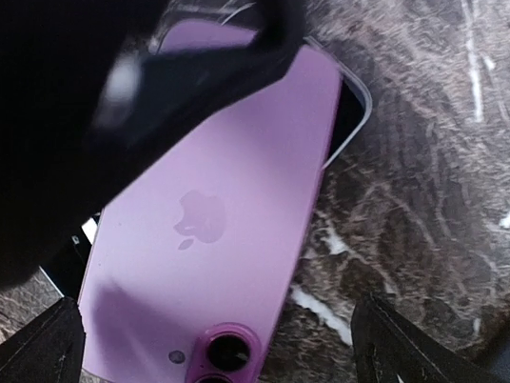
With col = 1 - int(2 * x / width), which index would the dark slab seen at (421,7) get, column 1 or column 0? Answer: column 0
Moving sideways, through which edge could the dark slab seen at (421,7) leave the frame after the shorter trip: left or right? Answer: right
